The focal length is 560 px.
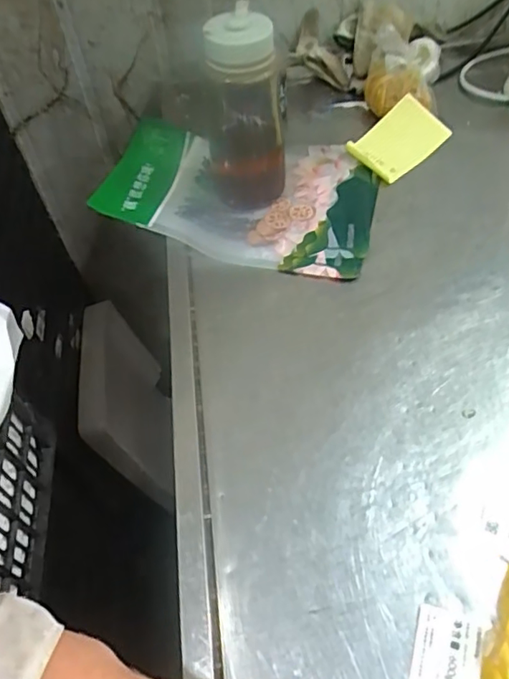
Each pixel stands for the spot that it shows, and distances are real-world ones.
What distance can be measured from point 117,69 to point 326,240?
1.536 ft

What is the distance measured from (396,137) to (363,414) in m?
0.382

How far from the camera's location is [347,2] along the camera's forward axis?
0.763m

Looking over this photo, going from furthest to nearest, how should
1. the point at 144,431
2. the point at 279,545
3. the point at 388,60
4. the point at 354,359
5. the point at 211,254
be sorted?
the point at 144,431 > the point at 388,60 > the point at 211,254 > the point at 354,359 > the point at 279,545

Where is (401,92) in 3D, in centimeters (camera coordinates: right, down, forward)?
(18.3, -30.6, 70.0)

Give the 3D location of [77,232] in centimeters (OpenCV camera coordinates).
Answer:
(-31.4, -19.0, 99.5)

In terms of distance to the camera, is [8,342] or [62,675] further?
[8,342]

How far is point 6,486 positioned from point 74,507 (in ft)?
0.615

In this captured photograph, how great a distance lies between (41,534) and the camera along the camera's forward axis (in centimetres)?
65.6

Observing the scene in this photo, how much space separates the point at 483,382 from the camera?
19.12 inches

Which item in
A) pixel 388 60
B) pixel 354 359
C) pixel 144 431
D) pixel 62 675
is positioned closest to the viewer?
pixel 62 675

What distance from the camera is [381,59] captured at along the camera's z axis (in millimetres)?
707

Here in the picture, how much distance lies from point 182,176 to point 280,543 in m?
0.429

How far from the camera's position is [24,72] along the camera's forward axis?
75.4 cm

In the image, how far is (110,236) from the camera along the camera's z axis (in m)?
0.980

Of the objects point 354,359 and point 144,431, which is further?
point 144,431

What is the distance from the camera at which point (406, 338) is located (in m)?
0.519

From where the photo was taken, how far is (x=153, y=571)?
1.001m

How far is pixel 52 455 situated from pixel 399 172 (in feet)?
1.846

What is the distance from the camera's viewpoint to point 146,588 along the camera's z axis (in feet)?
3.268

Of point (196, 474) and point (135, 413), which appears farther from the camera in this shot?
point (135, 413)

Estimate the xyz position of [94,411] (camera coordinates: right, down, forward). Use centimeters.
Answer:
(-27.5, 12.3, 95.4)

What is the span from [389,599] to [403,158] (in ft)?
1.630
